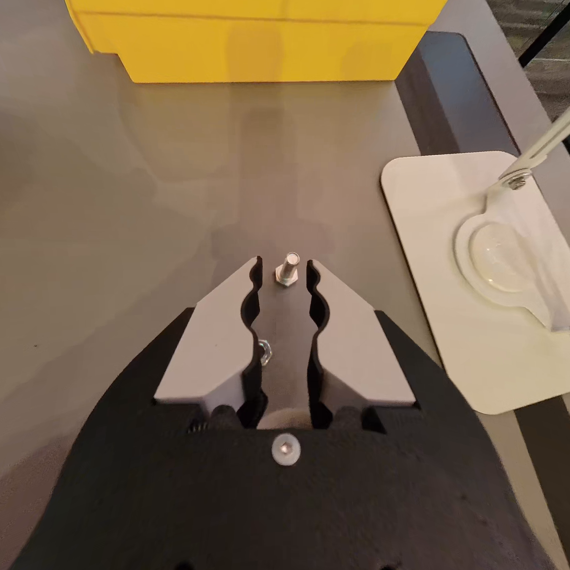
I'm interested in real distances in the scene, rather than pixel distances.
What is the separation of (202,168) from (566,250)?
34.2 centimetres

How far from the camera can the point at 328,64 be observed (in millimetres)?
230

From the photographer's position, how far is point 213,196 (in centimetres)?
19.8

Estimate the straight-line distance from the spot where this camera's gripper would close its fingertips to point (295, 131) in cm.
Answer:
15.0

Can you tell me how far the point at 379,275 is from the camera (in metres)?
0.20

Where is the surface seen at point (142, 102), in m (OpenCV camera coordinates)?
(-0.127, -0.163, 0.213)

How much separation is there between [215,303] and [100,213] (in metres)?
0.15

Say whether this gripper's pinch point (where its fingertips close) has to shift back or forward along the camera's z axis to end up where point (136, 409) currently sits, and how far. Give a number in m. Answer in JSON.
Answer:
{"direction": "back", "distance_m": 0.092}

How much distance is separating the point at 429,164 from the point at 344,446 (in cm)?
27.0

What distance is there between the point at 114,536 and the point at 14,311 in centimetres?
19.2

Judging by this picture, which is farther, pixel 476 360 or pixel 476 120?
pixel 476 120

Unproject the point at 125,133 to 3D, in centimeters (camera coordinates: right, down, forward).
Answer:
(-13.5, -12.8, 20.3)

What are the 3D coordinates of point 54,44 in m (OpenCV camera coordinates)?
(-0.208, -0.217, 0.216)

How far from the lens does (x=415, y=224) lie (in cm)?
21.2

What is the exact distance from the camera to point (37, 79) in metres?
0.20

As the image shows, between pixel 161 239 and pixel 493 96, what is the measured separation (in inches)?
15.55

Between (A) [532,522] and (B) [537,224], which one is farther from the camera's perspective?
(B) [537,224]

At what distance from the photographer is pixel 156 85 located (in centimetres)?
22.0

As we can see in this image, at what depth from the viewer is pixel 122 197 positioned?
188 mm

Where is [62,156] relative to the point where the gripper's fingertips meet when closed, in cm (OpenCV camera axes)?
(-17.7, -8.7, 3.7)

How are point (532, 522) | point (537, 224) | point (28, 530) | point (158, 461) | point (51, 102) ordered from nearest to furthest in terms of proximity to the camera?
point (158, 461), point (28, 530), point (532, 522), point (51, 102), point (537, 224)

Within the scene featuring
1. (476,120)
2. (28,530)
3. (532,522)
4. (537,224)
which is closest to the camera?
(28,530)

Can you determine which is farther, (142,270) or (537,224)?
(537,224)

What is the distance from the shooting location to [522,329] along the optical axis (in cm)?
19.7

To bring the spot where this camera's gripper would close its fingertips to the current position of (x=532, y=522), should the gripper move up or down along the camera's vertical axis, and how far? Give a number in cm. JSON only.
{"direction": "down", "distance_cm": 17.6}

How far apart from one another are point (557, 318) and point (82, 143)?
0.42 meters

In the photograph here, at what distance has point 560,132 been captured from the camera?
172mm
